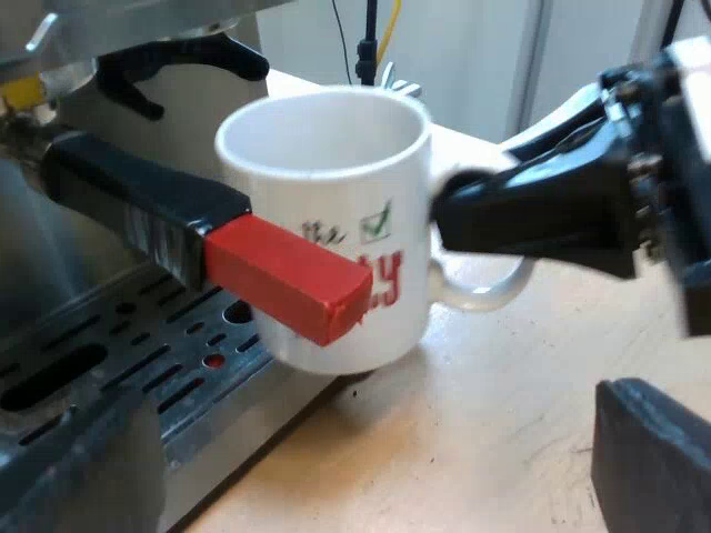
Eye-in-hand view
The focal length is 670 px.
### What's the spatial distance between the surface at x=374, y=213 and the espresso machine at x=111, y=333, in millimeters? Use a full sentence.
Going straight from the surface at x=374, y=213 to the espresso machine at x=111, y=333 covers 194 mm.

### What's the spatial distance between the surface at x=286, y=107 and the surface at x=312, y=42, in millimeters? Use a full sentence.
Going straight from the surface at x=286, y=107 to the surface at x=312, y=42 covers 1397 mm.

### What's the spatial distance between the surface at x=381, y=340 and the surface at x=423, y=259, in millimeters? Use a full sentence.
Going straight from the surface at x=381, y=340 to the surface at x=423, y=259 covers 38 mm.

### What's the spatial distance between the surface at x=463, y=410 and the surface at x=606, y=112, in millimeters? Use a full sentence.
Going straight from the surface at x=463, y=410 to the surface at x=606, y=112 covers 211 mm.

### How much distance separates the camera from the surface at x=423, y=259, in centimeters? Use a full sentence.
The surface at x=423, y=259 lies at roughly 27.0 cm from the camera.

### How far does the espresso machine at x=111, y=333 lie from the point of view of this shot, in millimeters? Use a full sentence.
Seen from the camera, the espresso machine at x=111, y=333 lies at a depth of 361 mm.

